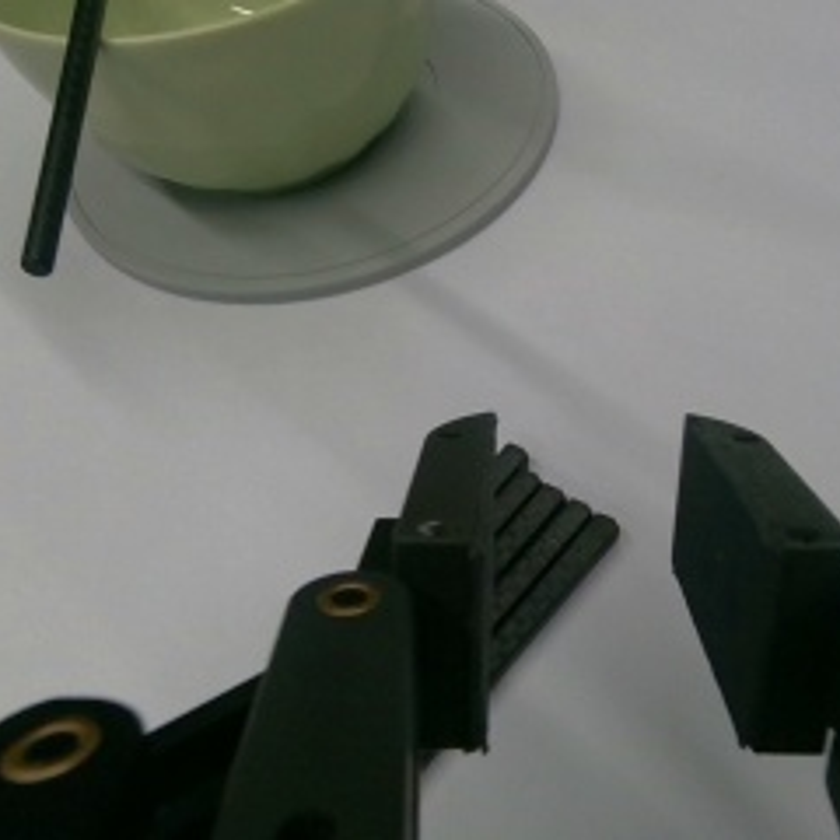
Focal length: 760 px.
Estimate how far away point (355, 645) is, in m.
0.06
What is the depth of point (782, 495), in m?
0.08
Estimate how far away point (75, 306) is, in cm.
21.2
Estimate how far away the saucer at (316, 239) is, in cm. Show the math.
True size ≈ 14.7 cm
Edge pixels: (108, 261), (554, 83)
Size in the image = sqrt((554 - 108)^2 + (261 - 83)^2) = 480 px
Distance from the camera = focal length * true size / size in the image = 760 * 14.7 / 480 = 23.3 cm
